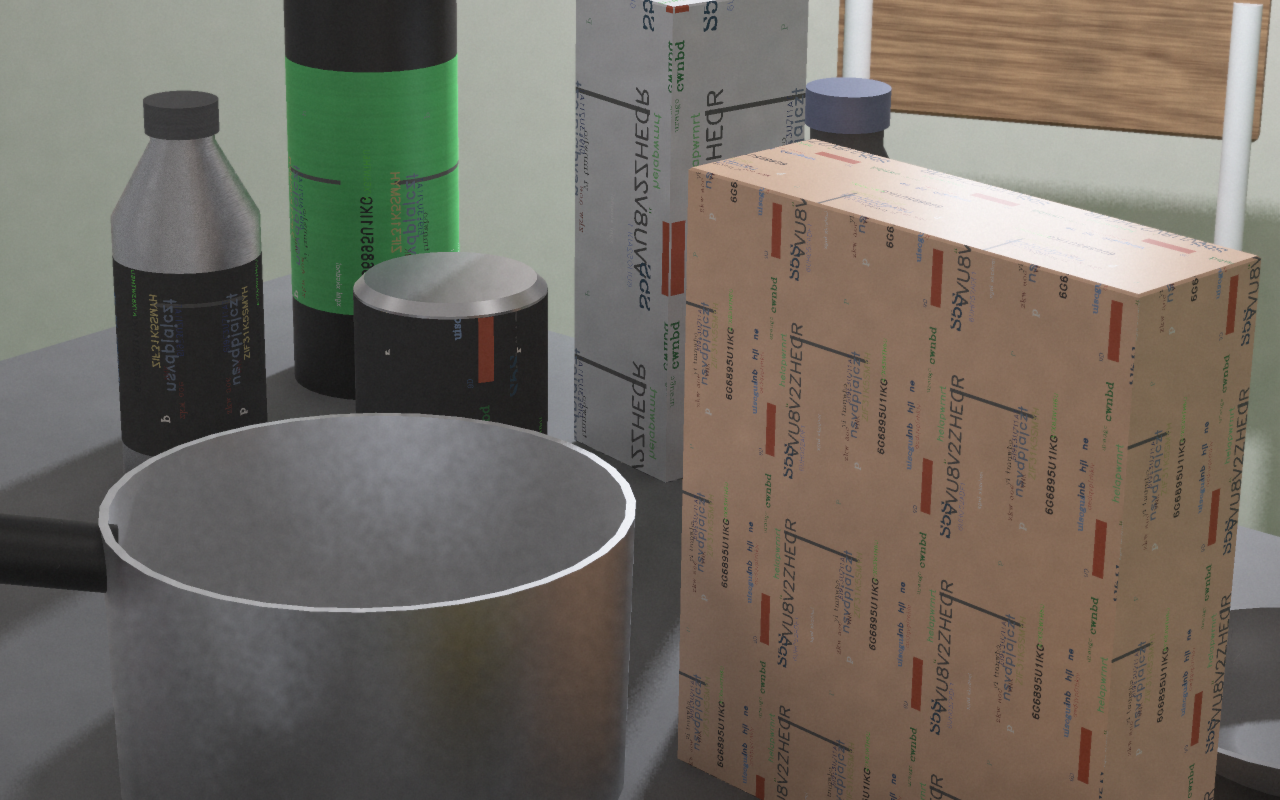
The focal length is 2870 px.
Depth-wise, of the box near x=953, y=487 and the bottle near x=186, y=286, the nearer is the box.
Depth-wise, of the pot near x=358, y=673 and the point at x=1248, y=139, the nearer is the pot near x=358, y=673.
Depth-wise, of the point at x=1075, y=65 and the point at x=1191, y=630, the nearer is the point at x=1191, y=630.
Depth-wise, of the point at x=641, y=205 and the point at x=829, y=718, the nearer is the point at x=829, y=718.
Depth-wise, of the point at x=227, y=759 and the point at x=283, y=263, the nearer is the point at x=227, y=759.
